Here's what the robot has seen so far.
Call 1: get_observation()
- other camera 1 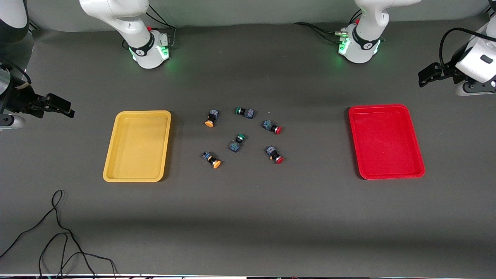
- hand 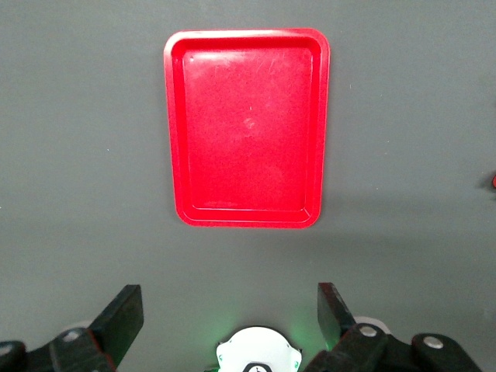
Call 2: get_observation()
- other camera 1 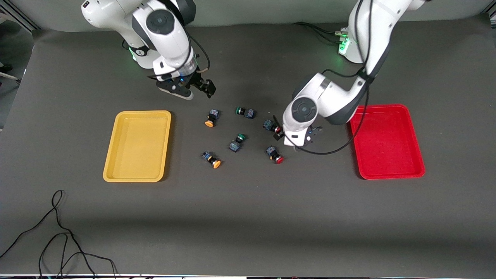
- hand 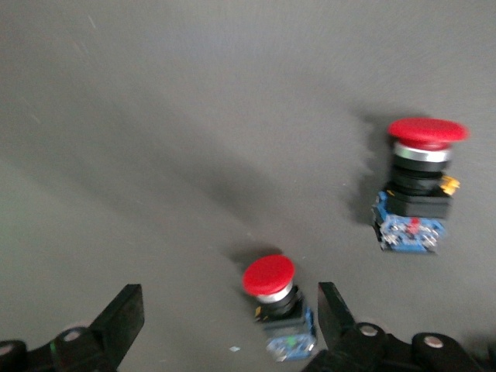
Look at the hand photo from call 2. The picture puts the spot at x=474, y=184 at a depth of 188 mm.
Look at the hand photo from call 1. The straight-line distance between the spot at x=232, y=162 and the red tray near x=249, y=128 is 69 mm.
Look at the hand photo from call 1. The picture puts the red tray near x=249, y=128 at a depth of 534 mm.
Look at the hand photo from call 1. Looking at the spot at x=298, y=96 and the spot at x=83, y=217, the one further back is the spot at x=83, y=217.
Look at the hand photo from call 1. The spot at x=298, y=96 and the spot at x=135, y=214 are 385 mm apart.
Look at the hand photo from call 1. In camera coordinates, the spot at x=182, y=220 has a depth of 565 mm.
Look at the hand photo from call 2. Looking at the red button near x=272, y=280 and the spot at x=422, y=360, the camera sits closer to the spot at x=422, y=360.
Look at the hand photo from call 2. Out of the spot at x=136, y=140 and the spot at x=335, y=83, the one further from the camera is the spot at x=136, y=140.
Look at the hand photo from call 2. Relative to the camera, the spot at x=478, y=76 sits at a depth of 168 mm.
